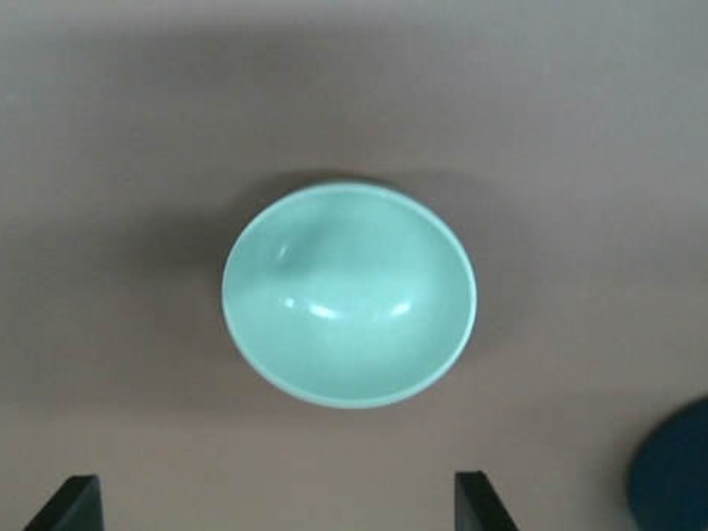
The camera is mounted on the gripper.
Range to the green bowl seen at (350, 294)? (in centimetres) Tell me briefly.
Roughly 37.1 cm from the viewpoint.
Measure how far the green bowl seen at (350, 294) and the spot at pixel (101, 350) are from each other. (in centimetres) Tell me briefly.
Approximately 18.1 cm.
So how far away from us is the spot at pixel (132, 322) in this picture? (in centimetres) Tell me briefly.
Approximately 39.4 cm.
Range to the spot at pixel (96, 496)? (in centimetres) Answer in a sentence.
The spot at pixel (96, 496) sits about 14.5 cm away.
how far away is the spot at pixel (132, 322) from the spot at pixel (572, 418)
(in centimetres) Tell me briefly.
Best guess: 30.2 cm.
